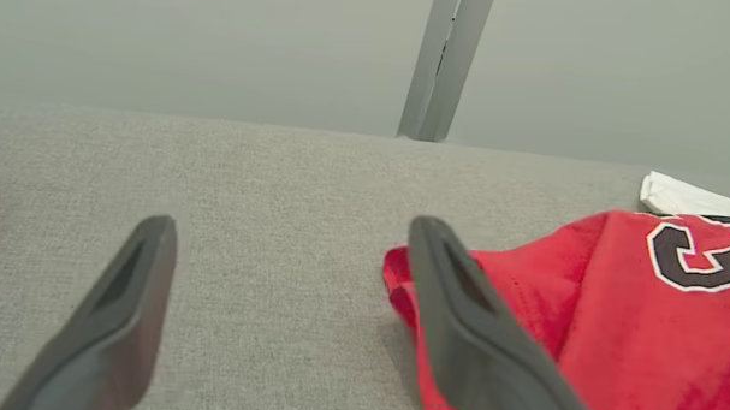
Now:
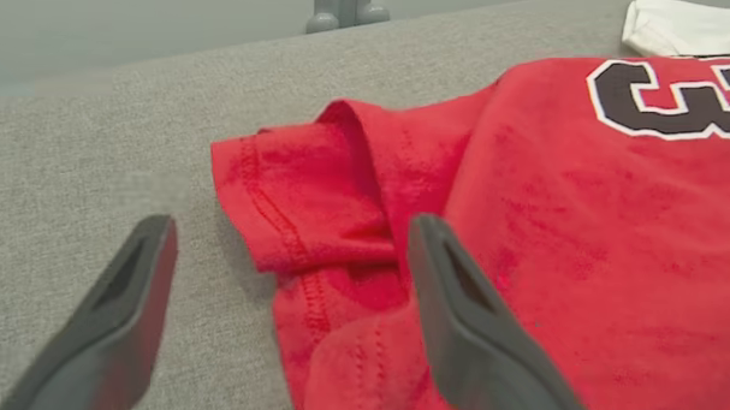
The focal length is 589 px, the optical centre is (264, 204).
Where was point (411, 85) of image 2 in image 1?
[458, 181]
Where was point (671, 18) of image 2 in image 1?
[678, 192]
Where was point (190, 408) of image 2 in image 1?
[267, 303]
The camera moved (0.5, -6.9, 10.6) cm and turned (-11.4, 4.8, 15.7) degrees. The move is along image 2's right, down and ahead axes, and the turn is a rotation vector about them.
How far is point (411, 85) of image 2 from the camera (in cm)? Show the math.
In image 1: (458, 181)
Lens distortion: small
Corrected for the turn = (458, 181) rotated by (11.4, -4.8, -15.7) degrees = (381, 18)
Shift in y = 18 - 85 = -67 px
Pixels from centre = 18 - 204 = -186 px
Depth = (focal length · move down - pixels from centre · move ahead) / shift = (589 · (-6.9) - (-186) · 10.6) / (-67) = (-4064.1 - (-1971.6)) / (-67) = -2092.5 / (-67) = 31.2 cm
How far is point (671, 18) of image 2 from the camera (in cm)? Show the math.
In image 1: (678, 192)
Lens distortion: too large to triangulate
Depth ≈ 36.6 cm
